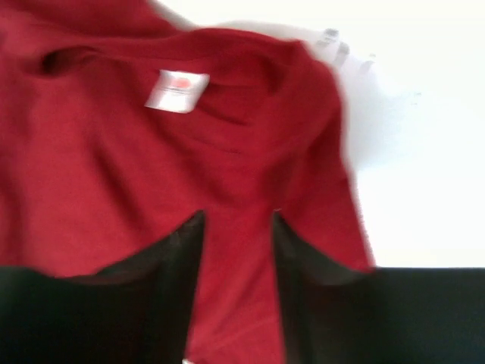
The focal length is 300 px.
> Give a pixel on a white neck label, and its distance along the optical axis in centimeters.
column 176, row 91, 19 cm
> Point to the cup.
I can't see the cup here.
